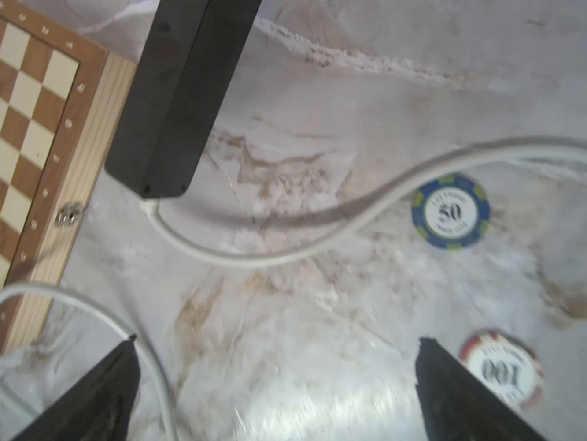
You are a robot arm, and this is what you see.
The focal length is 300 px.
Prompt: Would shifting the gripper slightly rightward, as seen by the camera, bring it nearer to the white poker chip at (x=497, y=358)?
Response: Yes

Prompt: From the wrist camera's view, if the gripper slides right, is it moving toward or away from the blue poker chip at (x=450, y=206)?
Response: Toward

